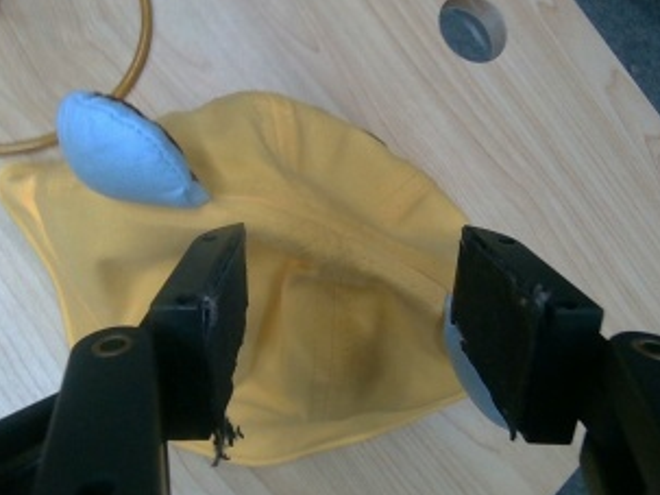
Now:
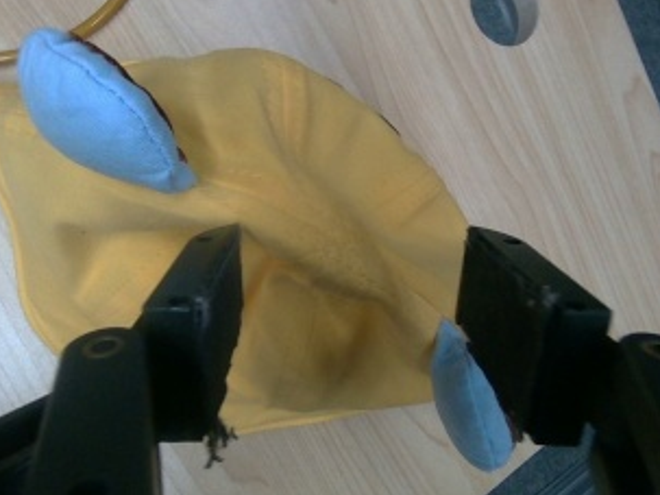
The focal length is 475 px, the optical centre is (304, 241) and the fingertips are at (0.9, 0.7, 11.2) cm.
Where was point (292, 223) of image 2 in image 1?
[294, 220]
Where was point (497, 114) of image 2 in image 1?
[486, 124]
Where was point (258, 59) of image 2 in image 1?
[249, 98]
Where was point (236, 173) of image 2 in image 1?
[241, 187]
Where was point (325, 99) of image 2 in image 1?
[313, 121]
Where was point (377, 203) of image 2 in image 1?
[374, 202]
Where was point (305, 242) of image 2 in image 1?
[308, 234]
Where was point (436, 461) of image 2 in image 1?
[491, 469]
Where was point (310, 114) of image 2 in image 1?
[301, 134]
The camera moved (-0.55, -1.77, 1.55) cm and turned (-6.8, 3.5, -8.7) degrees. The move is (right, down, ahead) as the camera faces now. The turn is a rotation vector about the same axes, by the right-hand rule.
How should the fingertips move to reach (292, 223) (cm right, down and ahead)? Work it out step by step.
Same point in image 1: (294, 220)
Lens distortion: small
Corrected for the turn = (294, 220) rotated by (6.8, -3.5, 8.7) degrees = (272, 159)
Parallax in y = 159 - 223 = -64 px
Pixels from centre = 159 - 241 = -82 px
Depth = (focal length * move down - pixels from centre * move ahead) / parallax = (475 * (-1.77) - (-82) * 1.55) / (-64) = (-840.75 - (-127.1)) / (-64) = -713.65 / (-64) = 11.2 cm
Right of the camera = (x - centre x) * depth / focal length = (292 - 304) * 11.2 / 475 = -0.3 cm
Down from the camera = (y - centre y) * depth / focal length = (223 - 241) * 11.2 / 475 = -0.4 cm
From the fingertips = (right, down, depth) - fingertips = (-0.3, -0.4, 11.2) - (0.9, 0.7, 11.2) = (-1.2, -1.1, 0.0) cm
Between the fingers? maybe
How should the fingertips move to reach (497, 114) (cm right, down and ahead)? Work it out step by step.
Same point in image 1: (486, 124)
Lens distortion: small
Corrected for the turn = (486, 124) rotated by (6.8, -3.5, 8.7) degrees = (479, 93)
Parallax in y = 93 - 114 = -21 px
Pixels from centre = 93 - 241 = -148 px
Depth = (focal length * move down - pixels from centre * move ahead) / parallax = (475 * (-1.77) - (-148) * 1.55) / (-21) = (-840.75 - (-229.4)) / (-21) = -611.35 / (-21) = 29.1 cm
Right of the camera = (x - centre x) * depth / focal length = (497 - 304) * 29.1 / 475 = 11.8 cm
Down from the camera = (y - centre y) * depth / focal length = (114 - 241) * 29.1 / 475 = -7.8 cm
From the fingertips = (right, down, depth) - fingertips = (11.8, -7.8, 29.1) - (0.9, 0.7, 11.2) = (10.9, -8.5, 17.9) cm
Between the fingers? no
